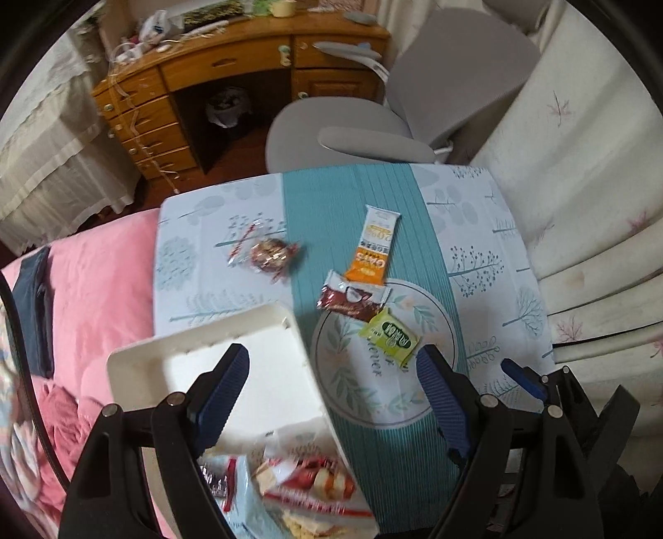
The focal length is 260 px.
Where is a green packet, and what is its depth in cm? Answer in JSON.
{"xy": [392, 338], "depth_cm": 30.7}
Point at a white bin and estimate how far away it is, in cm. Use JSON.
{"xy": [216, 336], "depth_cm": 27.7}
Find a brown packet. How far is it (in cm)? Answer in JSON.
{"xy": [352, 301], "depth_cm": 32.1}
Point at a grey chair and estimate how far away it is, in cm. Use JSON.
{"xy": [414, 108], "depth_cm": 55.3}
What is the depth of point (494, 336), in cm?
33.4
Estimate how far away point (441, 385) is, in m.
0.086
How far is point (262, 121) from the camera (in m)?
1.293
